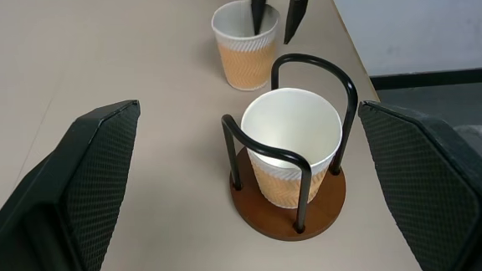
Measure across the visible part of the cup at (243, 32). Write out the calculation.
Real size ≈ 9.9 cm
Edge pixels: (237, 89), (247, 0)
Size in pixels = √((247 - 237)² + (89 - 0)²) = 90 px
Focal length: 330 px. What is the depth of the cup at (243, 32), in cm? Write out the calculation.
Depth = focal length × real size / size in pixels = 330 × 9.9 / 90 = 36.3 cm
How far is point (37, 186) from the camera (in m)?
0.06
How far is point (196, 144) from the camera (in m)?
0.34
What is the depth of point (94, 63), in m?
0.45
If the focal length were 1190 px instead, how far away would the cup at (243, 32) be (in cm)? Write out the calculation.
Depth = focal length × real size / size in pixels = 1190 × 9.9 / 90 = 130.9 cm
